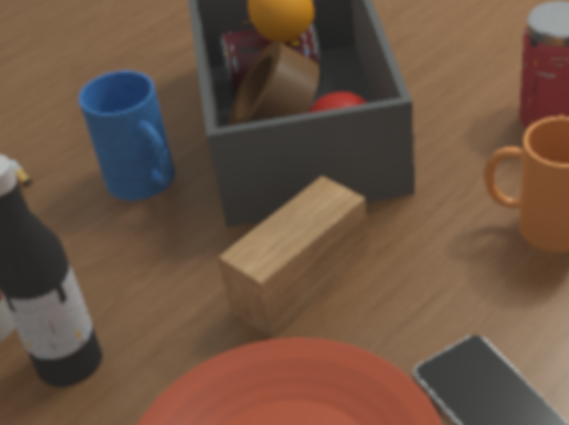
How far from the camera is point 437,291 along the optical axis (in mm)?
956

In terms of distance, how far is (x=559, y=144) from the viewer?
97.6cm

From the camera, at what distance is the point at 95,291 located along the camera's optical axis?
1.010m

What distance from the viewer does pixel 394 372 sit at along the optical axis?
86.3cm

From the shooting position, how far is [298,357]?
89.5 centimetres

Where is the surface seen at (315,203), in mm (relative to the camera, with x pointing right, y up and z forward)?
(30, 8, 958)

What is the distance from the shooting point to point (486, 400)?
846 mm

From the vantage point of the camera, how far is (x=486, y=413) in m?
0.836

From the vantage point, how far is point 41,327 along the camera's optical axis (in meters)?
0.871

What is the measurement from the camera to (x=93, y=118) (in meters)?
1.042
